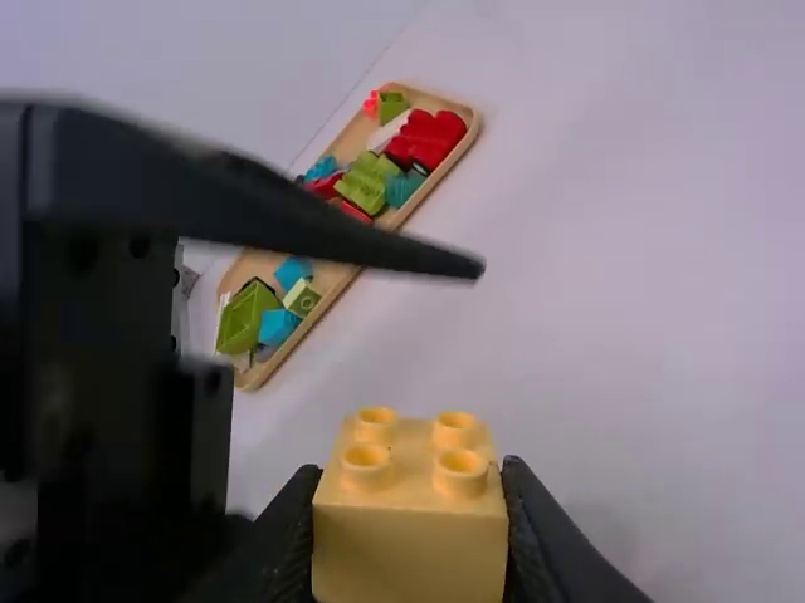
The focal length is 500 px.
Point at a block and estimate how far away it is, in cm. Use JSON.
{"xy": [411, 520], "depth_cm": 7.8}
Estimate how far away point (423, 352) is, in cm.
37.5
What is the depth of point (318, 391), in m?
0.439
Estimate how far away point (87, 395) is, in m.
0.101
